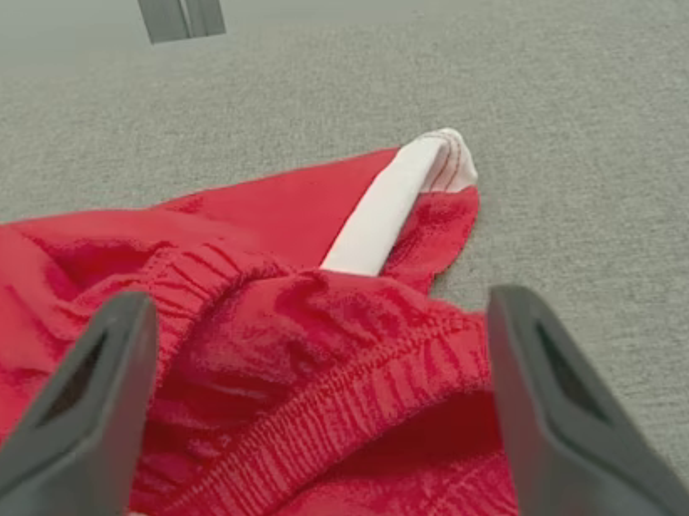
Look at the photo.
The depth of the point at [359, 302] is 7.3 inches.
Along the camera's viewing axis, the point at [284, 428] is 7.2 inches out.
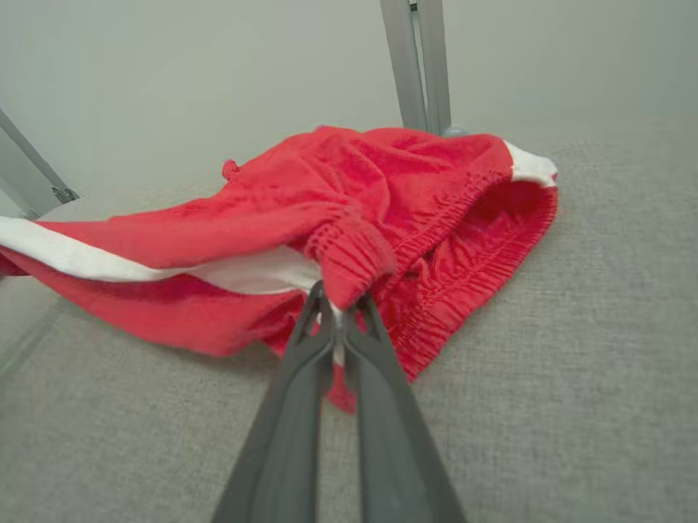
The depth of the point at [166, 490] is 5.5 inches.
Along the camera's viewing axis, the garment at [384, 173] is 9.1 inches out.
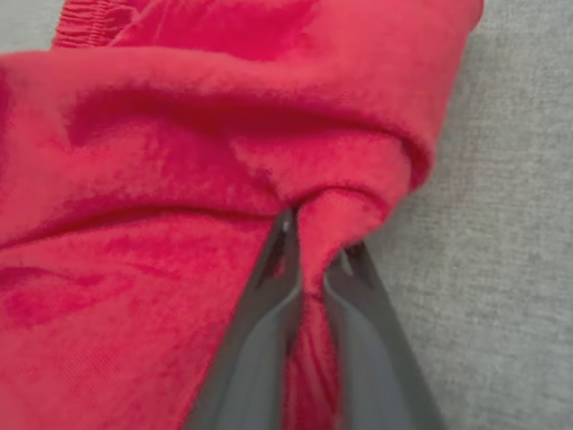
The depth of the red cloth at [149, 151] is 4.4 inches.
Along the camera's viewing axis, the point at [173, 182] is 4.4 inches out.
